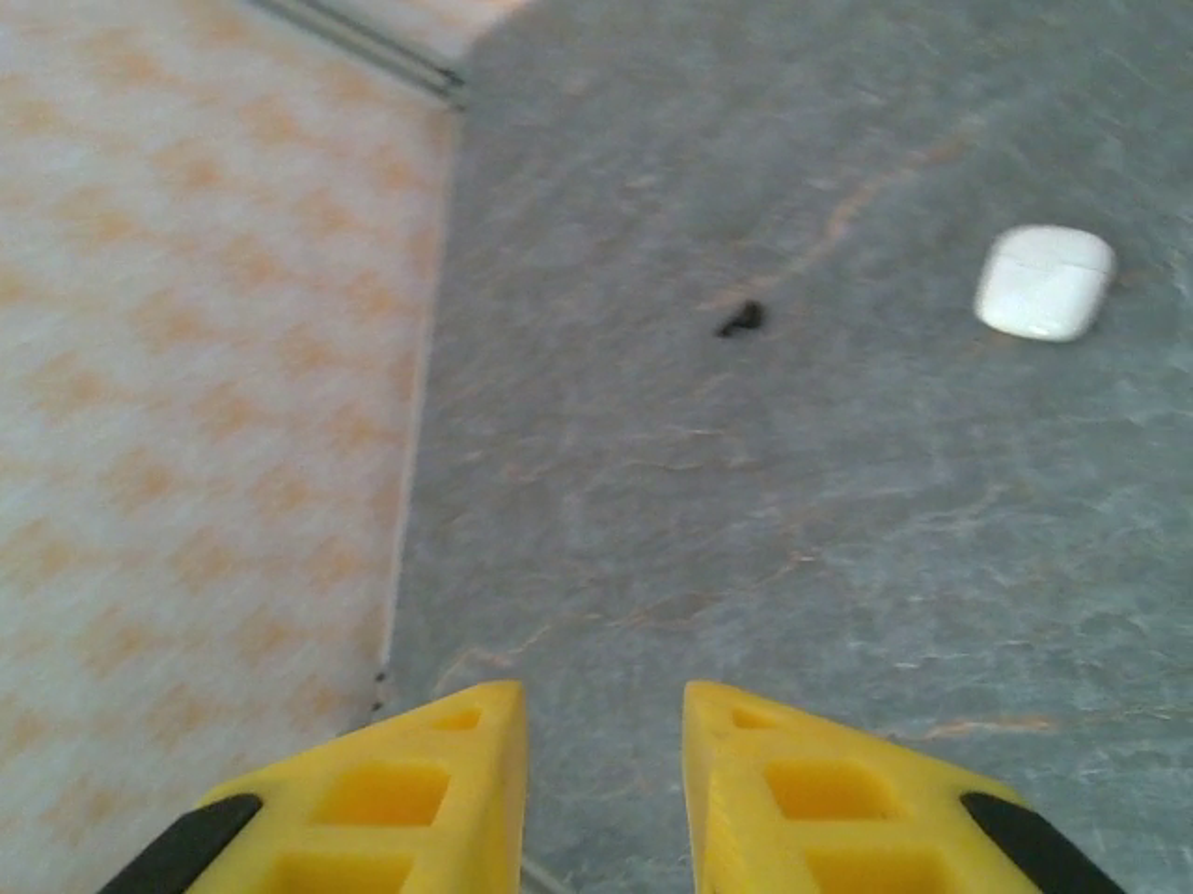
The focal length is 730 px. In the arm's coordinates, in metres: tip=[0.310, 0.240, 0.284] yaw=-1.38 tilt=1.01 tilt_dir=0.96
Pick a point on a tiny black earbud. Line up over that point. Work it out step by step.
Tiny black earbud: pixel (740, 321)
Spot straight below the gripper: (1146, 631)
Offset right in the picture ≈ -0.175 m
Offset up in the picture ≈ 0.172 m
Picture right, in the arm's axes = (cos(yaw), sin(yaw)) = (cos(-1.38), sin(-1.38)) = (0.190, -0.982)
Picture up, in the arm's axes = (-sin(yaw), cos(yaw)) = (0.982, 0.190)
Move = offset right × picture right + offset up × picture up = -0.175 × (0.190, -0.982) + 0.172 × (0.982, 0.190) = (0.136, 0.205) m
New position = tip + move = (0.310, 0.240) + (0.136, 0.205) = (0.446, 0.445) m
Distance to move = √(0.136² + 0.205²) = 0.246 m
Lined up already (within 0.02 m)? 0.246 ≥ 0.02, so no
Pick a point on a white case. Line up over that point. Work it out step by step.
White case: pixel (1044, 284)
Spot straight below the gripper: (1146, 631)
Offset right in the picture ≈ -0.013 m
Offset up in the picture ≈ 0.139 m
Picture right, in the arm's axes = (cos(yaw), sin(yaw)) = (cos(-1.38), sin(-1.38)) = (0.190, -0.982)
Picture up, in the arm's axes = (-sin(yaw), cos(yaw)) = (0.982, 0.190)
Move = offset right × picture right + offset up × picture up = -0.013 × (0.190, -0.982) + 0.139 × (0.982, 0.190) = (0.134, 0.039) m
New position = tip + move = (0.310, 0.240) + (0.134, 0.039) = (0.444, 0.279) m
Distance to move = √(0.134² + 0.039²) = 0.140 m
Lined up already (within 0.02 m)? 0.140 ≥ 0.02, so no
